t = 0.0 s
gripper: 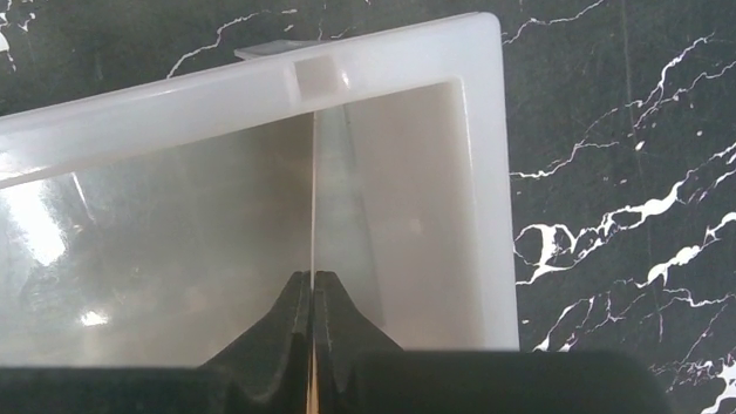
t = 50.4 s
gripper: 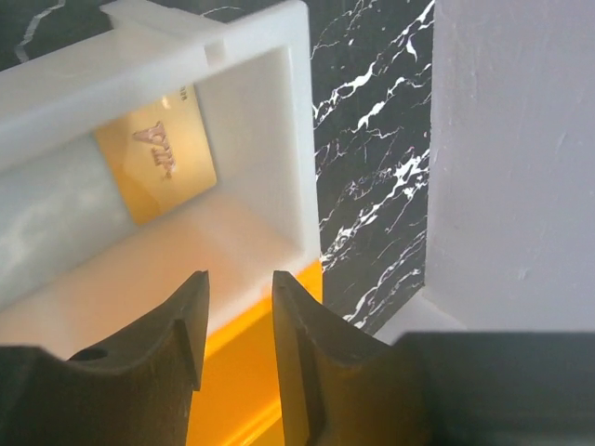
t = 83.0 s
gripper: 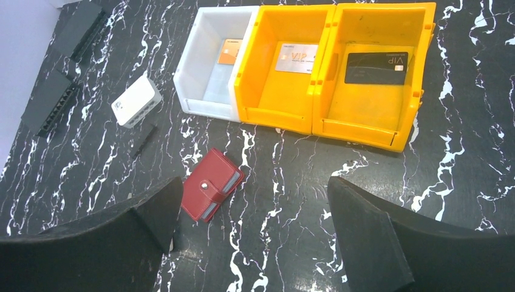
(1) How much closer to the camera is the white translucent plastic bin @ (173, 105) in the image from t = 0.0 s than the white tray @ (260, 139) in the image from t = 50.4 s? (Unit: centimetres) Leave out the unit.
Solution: 8.7
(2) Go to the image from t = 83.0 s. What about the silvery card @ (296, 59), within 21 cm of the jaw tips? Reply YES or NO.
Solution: NO
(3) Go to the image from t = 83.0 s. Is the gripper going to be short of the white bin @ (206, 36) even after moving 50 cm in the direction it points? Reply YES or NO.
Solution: NO
